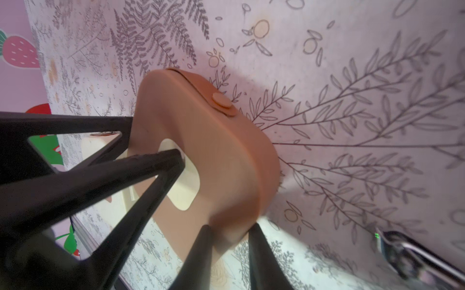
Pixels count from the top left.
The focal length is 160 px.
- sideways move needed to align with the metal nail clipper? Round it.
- For the metal nail clipper: 7cm right.
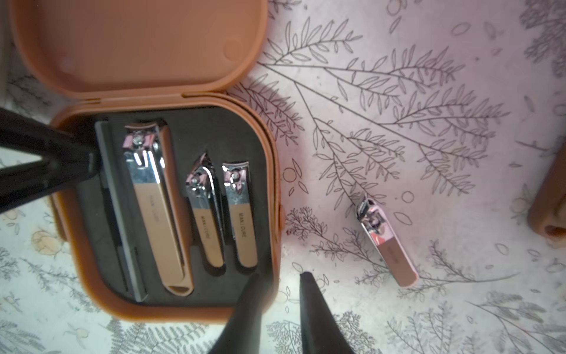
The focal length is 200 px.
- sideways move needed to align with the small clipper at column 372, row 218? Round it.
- For the small clipper at column 372, row 218: 4cm right.
